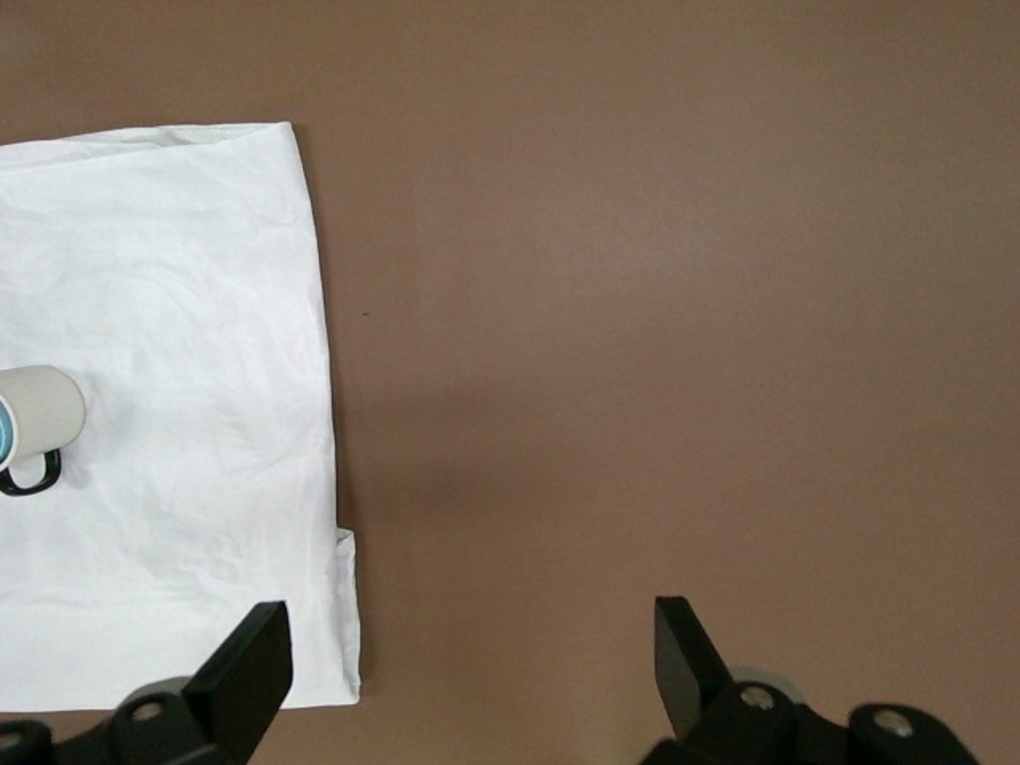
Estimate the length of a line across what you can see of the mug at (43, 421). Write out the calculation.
Physical span ≈ 12.7 cm
Opposite edges: (43, 365), (43, 491)
Span in the image = 491 - 365 = 126 px
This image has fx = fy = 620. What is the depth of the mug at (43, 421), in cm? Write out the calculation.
Depth = focal length * physical span / span in the image = 620 * 12.7 / 126 = 62.5 cm
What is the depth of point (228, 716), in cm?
11.7
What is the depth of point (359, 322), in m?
0.621
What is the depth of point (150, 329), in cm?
62.4
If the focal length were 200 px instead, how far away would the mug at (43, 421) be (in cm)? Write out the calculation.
Depth = focal length * physical span / span in the image = 200 * 12.7 / 126 = 20.2 cm
